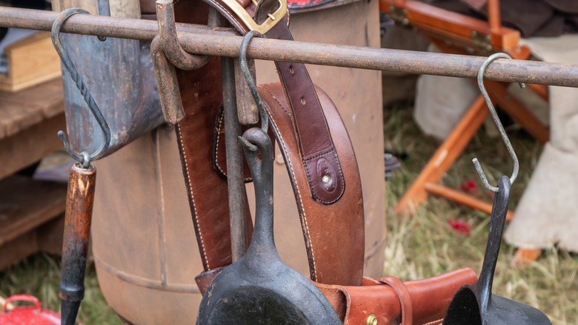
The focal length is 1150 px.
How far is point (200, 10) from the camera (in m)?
1.19
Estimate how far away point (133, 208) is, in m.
1.50
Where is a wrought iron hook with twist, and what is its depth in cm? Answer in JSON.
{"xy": [83, 91], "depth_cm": 113.5}
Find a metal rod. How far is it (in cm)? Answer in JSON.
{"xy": [234, 162], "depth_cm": 113.6}
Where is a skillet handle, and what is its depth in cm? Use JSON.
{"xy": [493, 241], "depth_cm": 103.2}
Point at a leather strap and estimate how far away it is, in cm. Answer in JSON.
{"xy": [316, 217], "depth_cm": 111.5}
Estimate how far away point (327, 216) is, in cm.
112.3
